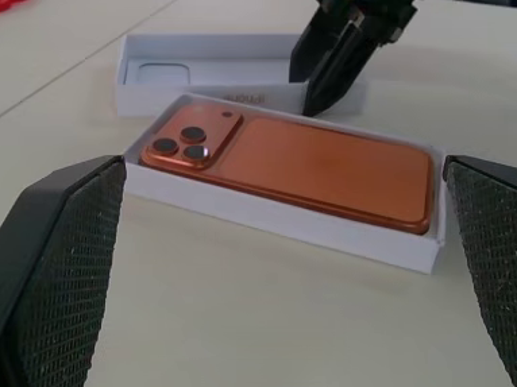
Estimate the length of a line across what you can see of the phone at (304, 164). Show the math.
Real size ≈ 15.5 cm
Edges: (158, 130), (433, 194)
Size in pixels = √((433 - 158)² + (194 - 130)²) = 282 px
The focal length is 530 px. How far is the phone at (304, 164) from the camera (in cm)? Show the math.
Depth = focal length · real size / size in pixels = 530 · 15.5 / 282 = 29.1 cm
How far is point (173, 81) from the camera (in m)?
0.411
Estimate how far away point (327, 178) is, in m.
0.281
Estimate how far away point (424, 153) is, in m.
0.309
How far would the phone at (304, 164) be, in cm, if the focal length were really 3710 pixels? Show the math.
Depth = focal length · real size / size in pixels = 3710 · 15.5 / 282 = 203.9 cm
